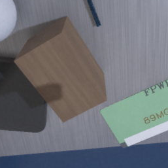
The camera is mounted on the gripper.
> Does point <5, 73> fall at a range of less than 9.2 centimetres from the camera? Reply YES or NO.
NO.
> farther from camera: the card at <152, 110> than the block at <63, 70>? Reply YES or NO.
YES.
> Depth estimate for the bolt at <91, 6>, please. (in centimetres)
Roughly 19.8 centimetres.
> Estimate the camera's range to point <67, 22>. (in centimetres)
Roughly 19.5 centimetres.
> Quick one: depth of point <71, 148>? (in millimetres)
Roughly 271 millimetres.
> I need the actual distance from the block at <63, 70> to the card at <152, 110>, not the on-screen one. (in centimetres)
Roughly 11.1 centimetres.
